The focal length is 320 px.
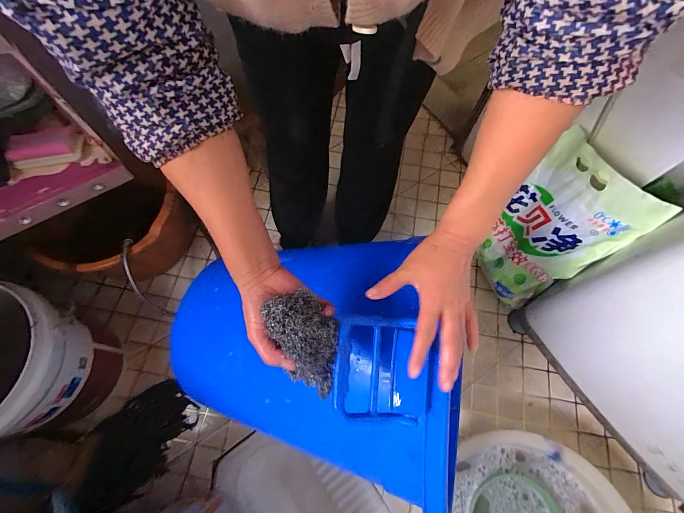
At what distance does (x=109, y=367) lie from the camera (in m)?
1.027

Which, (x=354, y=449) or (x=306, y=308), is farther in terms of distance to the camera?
(x=354, y=449)

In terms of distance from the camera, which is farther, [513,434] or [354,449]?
[513,434]

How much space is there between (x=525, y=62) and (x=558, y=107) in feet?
0.153

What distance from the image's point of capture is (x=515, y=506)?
0.735 m

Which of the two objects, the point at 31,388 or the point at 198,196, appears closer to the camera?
the point at 198,196

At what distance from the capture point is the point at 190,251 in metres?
1.049

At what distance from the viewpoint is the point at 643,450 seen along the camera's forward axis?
72.7cm

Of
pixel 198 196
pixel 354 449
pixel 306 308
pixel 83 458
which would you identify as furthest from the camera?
pixel 83 458

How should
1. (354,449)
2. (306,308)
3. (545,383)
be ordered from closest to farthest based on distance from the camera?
(306,308) < (354,449) < (545,383)

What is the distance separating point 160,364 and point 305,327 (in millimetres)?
856

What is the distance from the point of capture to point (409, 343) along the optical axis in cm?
37.0

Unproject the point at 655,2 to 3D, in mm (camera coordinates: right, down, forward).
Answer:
(173, -140, 176)

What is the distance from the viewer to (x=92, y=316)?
109.4 cm

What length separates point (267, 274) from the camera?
1.148ft

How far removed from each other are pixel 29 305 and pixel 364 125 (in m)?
0.747

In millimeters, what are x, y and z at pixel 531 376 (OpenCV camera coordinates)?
(558, 352, 937)

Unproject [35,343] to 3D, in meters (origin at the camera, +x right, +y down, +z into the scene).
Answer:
(-0.580, 0.165, 0.603)

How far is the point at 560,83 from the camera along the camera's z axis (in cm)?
24.3

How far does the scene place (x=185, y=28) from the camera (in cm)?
23.8

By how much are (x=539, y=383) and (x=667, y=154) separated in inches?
25.48

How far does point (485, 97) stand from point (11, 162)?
48.11 inches

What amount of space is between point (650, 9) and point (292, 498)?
1152mm
